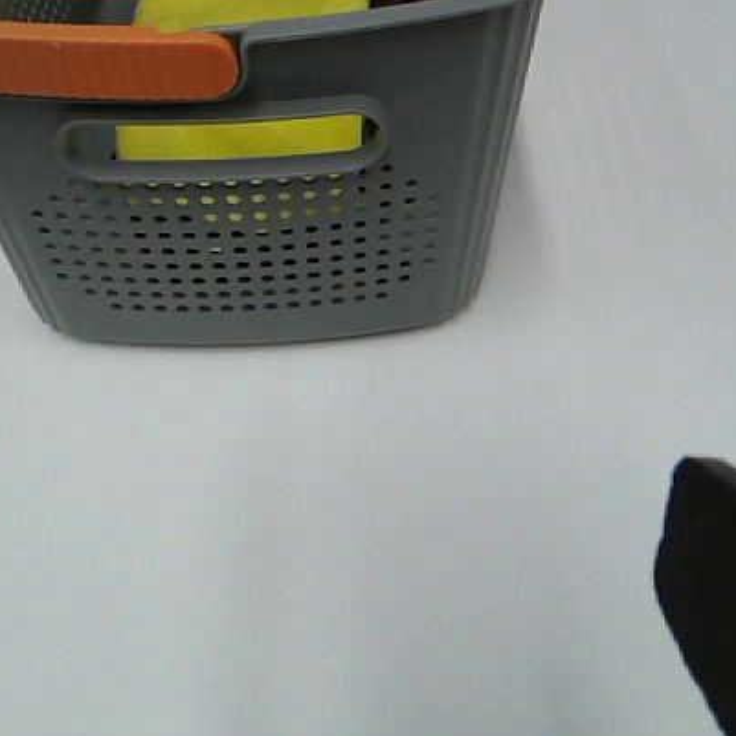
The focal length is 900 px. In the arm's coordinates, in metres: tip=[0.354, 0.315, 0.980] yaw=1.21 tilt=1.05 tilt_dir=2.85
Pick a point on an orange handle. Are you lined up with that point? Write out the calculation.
Orange handle: pixel (33, 55)
Where the gripper would land if lowered vertically: below the picture
Offset right in the picture ≈ -0.091 m
Offset up in the picture ≈ 0.185 m
Picture right, in the arm's axes = (cos(yaw), sin(yaw)) = (cos(1.21), sin(1.21)) = (0.353, 0.936)
Picture up, in the arm's axes = (-sin(yaw), cos(yaw)) = (-0.936, 0.353)
Move = offset right · picture right + offset up · picture up = -0.091 · (0.353, 0.936) + 0.185 · (-0.936, 0.353) = (-0.205, -0.020) m
Goal = tip + move = (0.354, 0.315) + (-0.205, -0.020) = (0.149, 0.295) m
Length of the move = √((-0.205)² + (-0.020)²) = 0.206 m
Lined up (within 0.02 m)? 0.206 ≥ 0.02, so no
